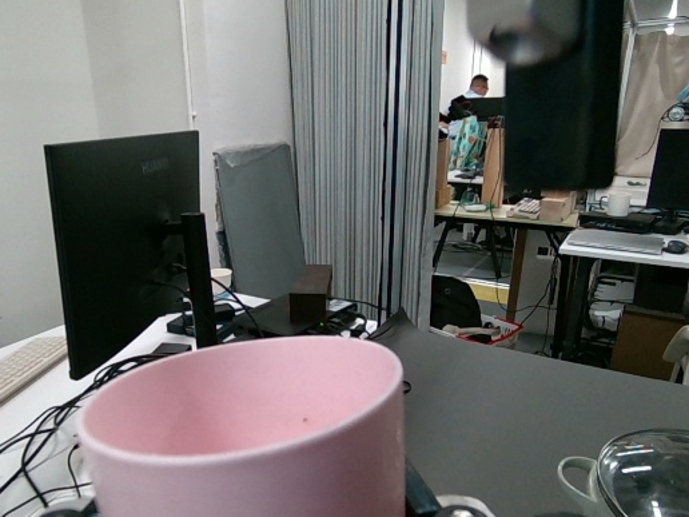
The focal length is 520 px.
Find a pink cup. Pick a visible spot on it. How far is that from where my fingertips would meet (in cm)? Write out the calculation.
Where the fingertips would meet: pixel (275, 484), depth ≈ 16.4 cm
Pink cup: pixel (249, 464), depth ≈ 8.8 cm
Forward = object depth − fingertip depth = 8.8 − 16.4 = -7.6 cm
Right of the fingertips ≈ 0.0 cm
Down from the fingertips ≈ -3.2 cm
Distance = √(forward² + right² + down²) = √((-7.6)² + 0.0² + (-3.2)²) = 8.2 cm
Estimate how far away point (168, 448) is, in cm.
13.9
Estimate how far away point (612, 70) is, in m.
0.172
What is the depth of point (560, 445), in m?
0.787
